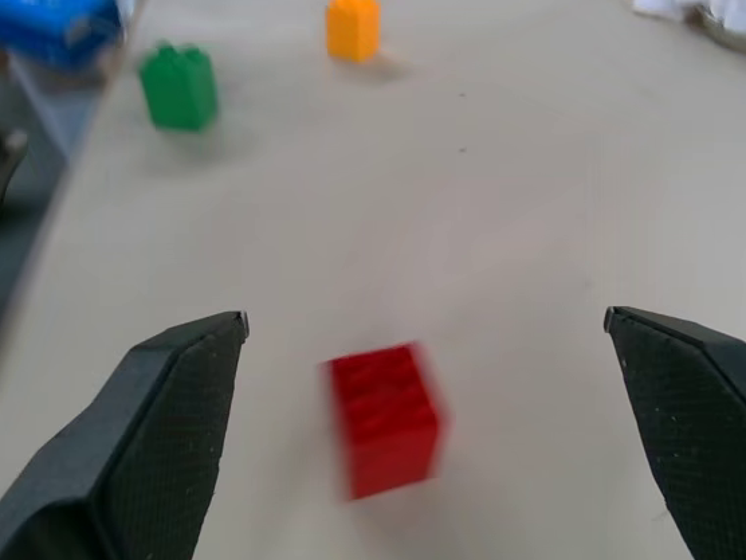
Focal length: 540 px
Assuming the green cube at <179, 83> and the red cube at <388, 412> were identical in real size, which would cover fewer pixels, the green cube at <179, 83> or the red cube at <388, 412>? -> The green cube.
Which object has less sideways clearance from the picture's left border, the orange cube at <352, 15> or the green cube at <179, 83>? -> The green cube.
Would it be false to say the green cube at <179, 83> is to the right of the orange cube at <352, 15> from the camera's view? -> Yes.
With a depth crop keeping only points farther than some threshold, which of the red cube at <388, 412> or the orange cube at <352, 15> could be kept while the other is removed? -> The orange cube.
